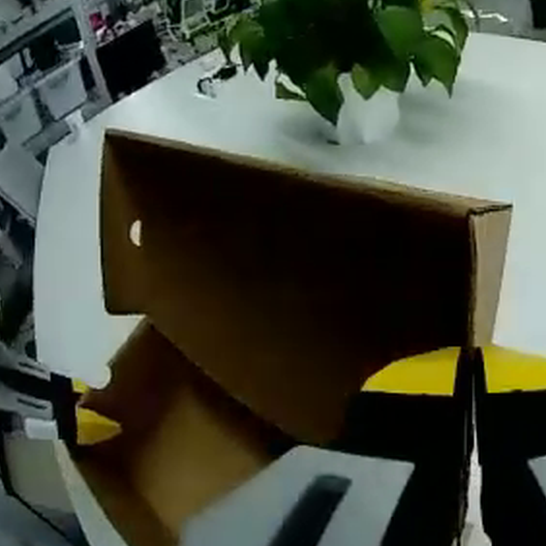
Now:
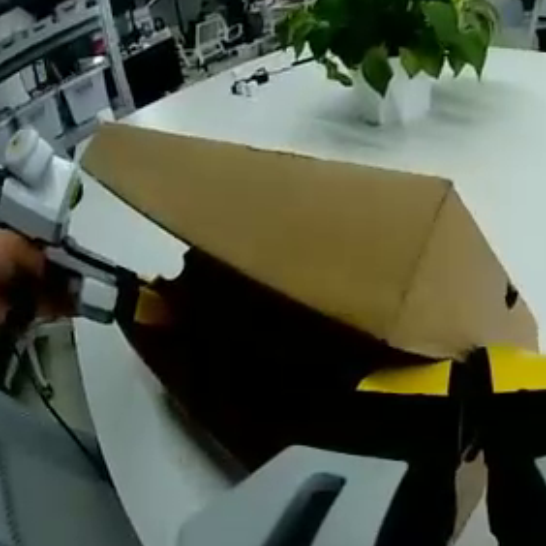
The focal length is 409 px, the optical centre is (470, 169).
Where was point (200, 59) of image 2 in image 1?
[186, 33]
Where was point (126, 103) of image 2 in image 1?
[103, 95]
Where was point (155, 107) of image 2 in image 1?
[125, 106]
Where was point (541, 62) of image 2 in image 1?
[525, 53]
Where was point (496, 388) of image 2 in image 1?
on the gripper
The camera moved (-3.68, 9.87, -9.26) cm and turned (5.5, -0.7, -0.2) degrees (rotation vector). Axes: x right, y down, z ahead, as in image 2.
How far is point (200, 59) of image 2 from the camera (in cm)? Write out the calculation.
Match in image 1: (186, 33)
Lens distortion: too large to triangulate
Depth by eye ~ 438.5 cm
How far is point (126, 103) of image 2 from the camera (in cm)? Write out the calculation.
Match in image 1: (103, 95)
Lens distortion: too large to triangulate
Depth by eye ~ 151.7 cm
